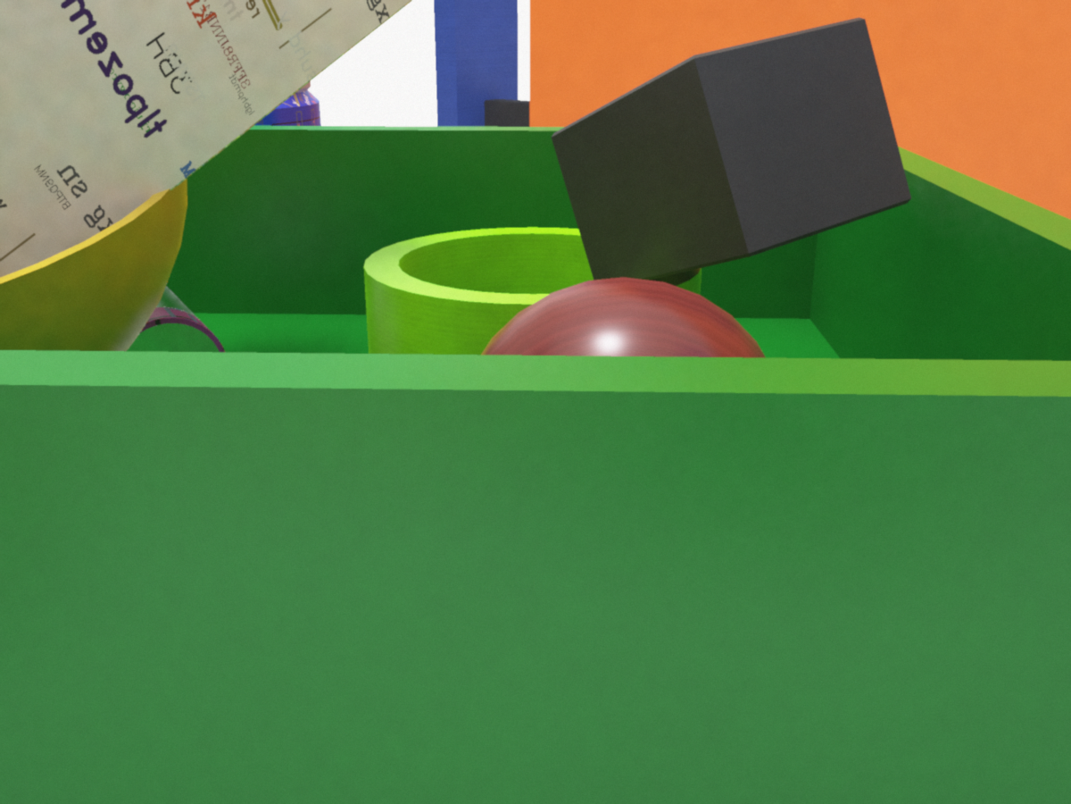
[INFO] viewer distance to the box at (x=734, y=154): 0.221 m.
[INFO] viewer distance to pixel (x=819, y=513): 0.132 m.
[INFO] viewer distance to pixel (x=190, y=212): 0.411 m.
[INFO] viewer distance to pixel (x=153, y=256): 0.254 m.
[INFO] viewer distance to pixel (x=340, y=432): 0.130 m.
[INFO] viewer distance to pixel (x=738, y=355): 0.191 m.
[INFO] pixel (x=83, y=302) depth estimate: 0.236 m.
[INFO] pixel (x=1066, y=673) observed depth: 0.139 m.
